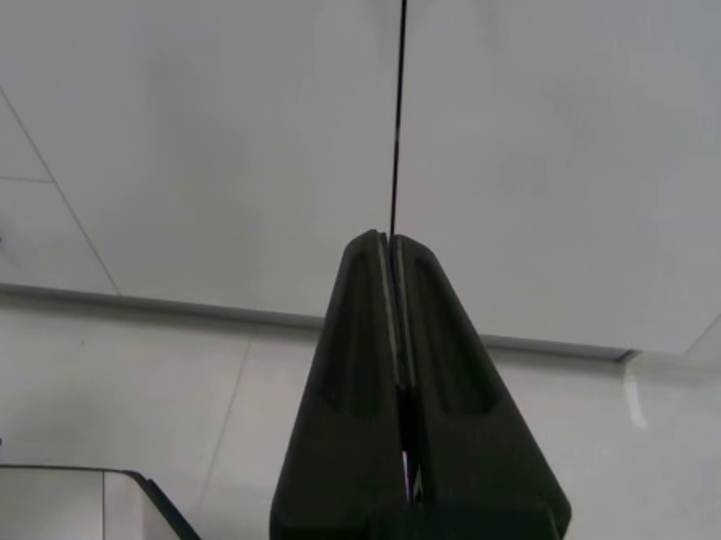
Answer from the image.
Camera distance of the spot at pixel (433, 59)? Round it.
18 in
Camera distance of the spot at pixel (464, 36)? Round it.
17 in
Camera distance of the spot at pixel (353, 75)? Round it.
18 in
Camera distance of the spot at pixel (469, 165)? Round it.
21 in
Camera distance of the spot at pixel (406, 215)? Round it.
24 in
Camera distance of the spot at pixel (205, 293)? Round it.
29 in
